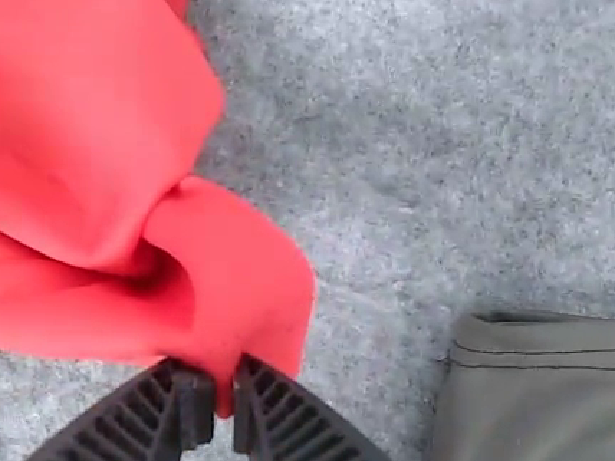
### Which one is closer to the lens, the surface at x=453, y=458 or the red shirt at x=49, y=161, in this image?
the red shirt at x=49, y=161

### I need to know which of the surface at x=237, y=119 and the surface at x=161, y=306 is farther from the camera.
the surface at x=237, y=119

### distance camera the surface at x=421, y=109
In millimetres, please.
248 millimeters

